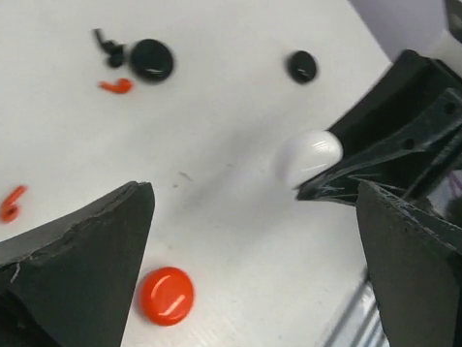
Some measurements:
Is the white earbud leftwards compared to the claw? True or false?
false

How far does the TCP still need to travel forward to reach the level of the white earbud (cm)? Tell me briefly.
Still 6.8 cm.

